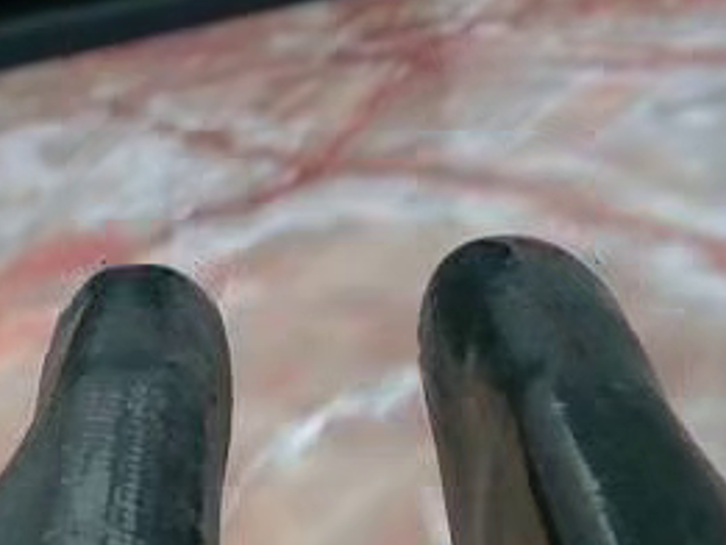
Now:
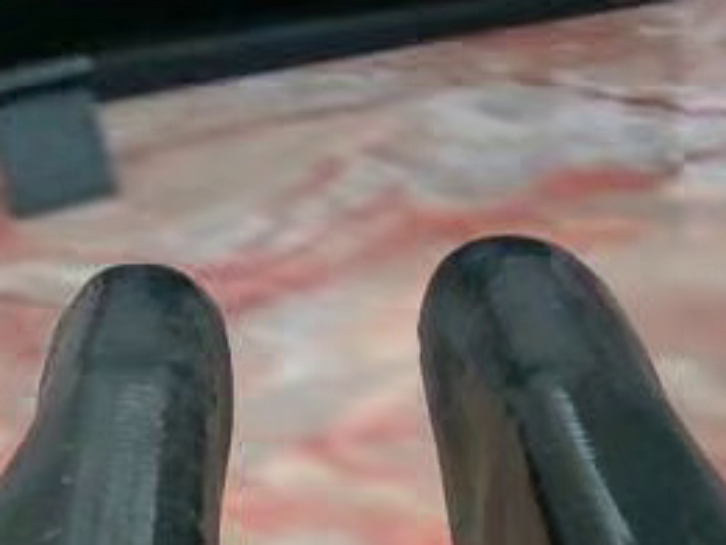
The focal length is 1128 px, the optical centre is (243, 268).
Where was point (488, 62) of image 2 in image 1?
[100, 84]
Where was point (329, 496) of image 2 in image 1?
out of view
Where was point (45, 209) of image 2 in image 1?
out of view
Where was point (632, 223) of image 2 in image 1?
hidden
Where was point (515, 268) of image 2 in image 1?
on the gripper
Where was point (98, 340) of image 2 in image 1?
on the gripper
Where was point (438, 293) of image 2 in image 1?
on the gripper
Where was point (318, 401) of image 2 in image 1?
out of view
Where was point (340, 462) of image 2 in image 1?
out of view
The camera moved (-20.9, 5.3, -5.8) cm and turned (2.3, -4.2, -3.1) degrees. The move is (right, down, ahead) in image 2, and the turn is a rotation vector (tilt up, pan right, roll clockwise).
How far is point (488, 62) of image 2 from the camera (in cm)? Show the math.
Match in image 1: (100, 84)
Lens distortion: small
Corrected for the turn = (100, 84) rotated by (-2.3, 4.2, 3.1) degrees = (193, 126)
Parallax in x = 193 − 488 = -295 px
Pixels from centre = 193 − 243 = -50 px
Depth = (focal length × move right − pixels from centre × move ahead) ÷ parallax = (1128 × (-20.9) − (-50) × (-5.8)) ÷ (-295) = (-23575.2 − 290) ÷ (-295) = -23865.2 ÷ (-295) = 80.9 cm
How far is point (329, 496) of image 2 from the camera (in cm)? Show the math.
Match in image 1: out of view, so can't triangulate
Depth by eye ≈ 34.6 cm
